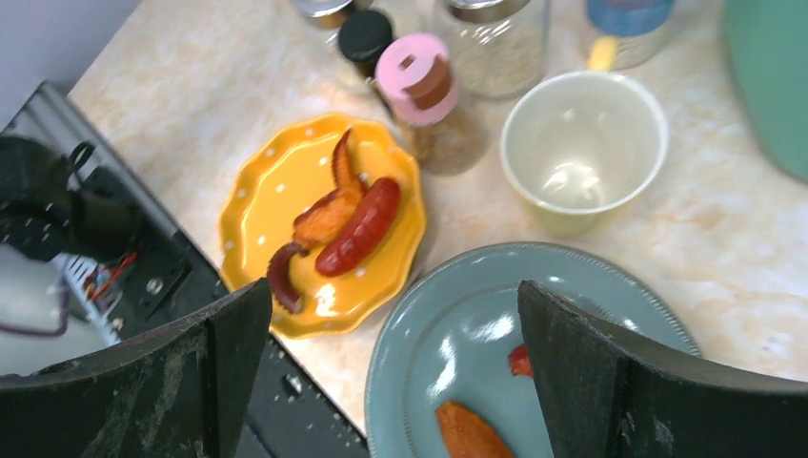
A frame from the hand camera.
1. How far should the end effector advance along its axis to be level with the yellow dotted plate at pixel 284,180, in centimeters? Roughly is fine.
20
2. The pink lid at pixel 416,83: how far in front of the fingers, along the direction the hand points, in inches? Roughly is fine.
6
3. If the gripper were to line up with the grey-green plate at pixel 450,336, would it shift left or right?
right
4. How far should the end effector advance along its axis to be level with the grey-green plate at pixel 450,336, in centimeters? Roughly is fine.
6
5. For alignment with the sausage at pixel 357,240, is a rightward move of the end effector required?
Nope
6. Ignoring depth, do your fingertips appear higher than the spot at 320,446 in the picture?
Yep
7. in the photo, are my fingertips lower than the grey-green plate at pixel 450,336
Nope
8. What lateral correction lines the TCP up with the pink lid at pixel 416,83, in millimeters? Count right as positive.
12
